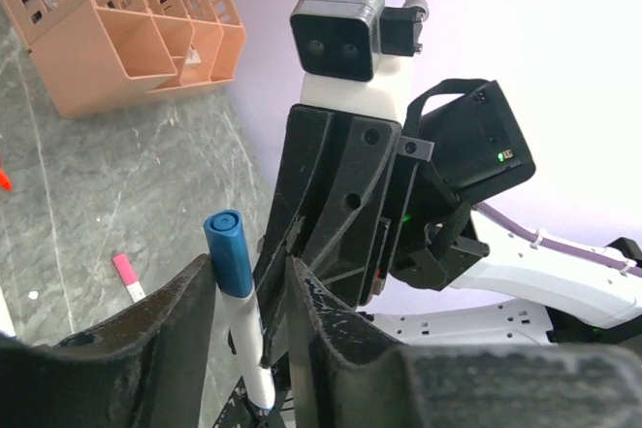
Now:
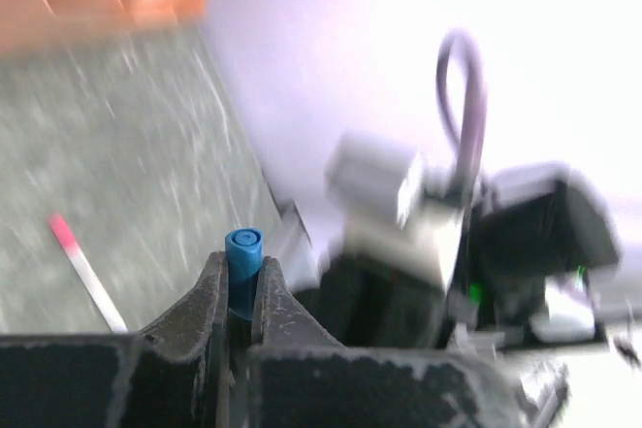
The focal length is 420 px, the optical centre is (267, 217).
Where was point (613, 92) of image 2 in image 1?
[600, 143]
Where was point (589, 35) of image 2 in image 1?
[573, 94]
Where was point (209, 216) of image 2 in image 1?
hidden
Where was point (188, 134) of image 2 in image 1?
[221, 184]
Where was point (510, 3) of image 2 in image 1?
[502, 68]
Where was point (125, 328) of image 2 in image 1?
hidden
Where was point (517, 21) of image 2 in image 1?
[510, 83]
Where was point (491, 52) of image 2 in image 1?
hidden
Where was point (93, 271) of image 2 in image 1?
hidden
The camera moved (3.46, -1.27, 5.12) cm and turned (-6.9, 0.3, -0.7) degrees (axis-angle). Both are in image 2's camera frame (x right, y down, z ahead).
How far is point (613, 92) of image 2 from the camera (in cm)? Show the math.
Same point in image 1: (600, 143)
Lens distortion: small
With the camera's turn undone = (600, 143) rotated by (6.9, -0.3, 0.7) degrees = (607, 94)
Parallax in x = 607 - 613 = -6 px, too small to triangulate
Estimated depth ≈ 54.3 cm
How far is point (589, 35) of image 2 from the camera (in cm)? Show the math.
Same point in image 1: (573, 94)
Lens distortion: small
With the camera's turn undone = (573, 94) rotated by (6.9, -0.3, 0.7) degrees = (585, 41)
Parallax in y = 41 - 35 = 6 px, too small to triangulate
Estimated depth ≈ 52.4 cm
